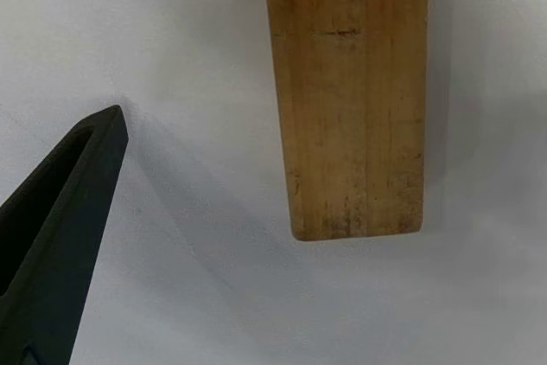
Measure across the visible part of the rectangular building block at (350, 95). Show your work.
Physical size ≈ 3.1 cm
Opposite edges: (277, 102), (425, 89)
Size in the image = √((425 − 277)² + (102 − 89)²) = 149 px
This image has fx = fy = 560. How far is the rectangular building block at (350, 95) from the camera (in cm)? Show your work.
Depth = focal length × physical size ÷ size in the image = 560 × 3.1 ÷ 149 = 11.7 cm
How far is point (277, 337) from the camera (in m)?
0.18
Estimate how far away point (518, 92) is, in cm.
14.4
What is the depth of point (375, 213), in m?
0.13
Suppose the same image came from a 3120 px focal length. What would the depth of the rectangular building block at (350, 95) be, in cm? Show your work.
Depth = focal length × physical size ÷ size in the image = 3120 × 3.1 ÷ 149 = 64.9 cm
